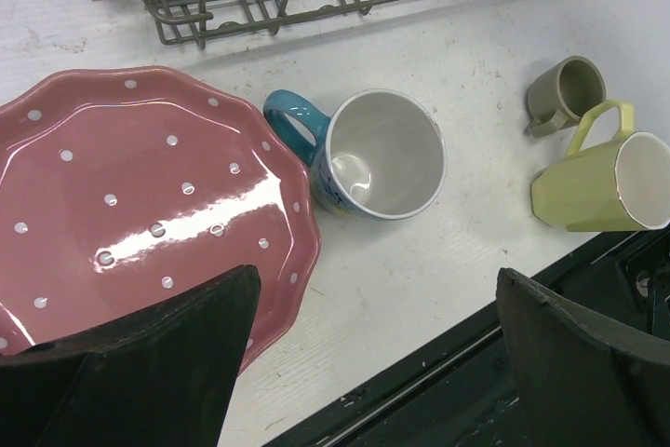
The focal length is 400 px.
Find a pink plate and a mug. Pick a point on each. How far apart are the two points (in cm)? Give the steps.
Pink plate: at (153, 179), depth ≈ 24.5 cm
Mug: at (610, 190), depth ≈ 32.4 cm
Gap across the image ≈ 32.4 cm
Depth gap = 32.4 - 24.5 = 7.9 cm
Total distance = √(gap across the image² + depth gap²) = √(32.4² + 7.9²) = 33.3 cm
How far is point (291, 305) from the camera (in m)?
0.255
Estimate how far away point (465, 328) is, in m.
0.385
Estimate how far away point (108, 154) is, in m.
0.236
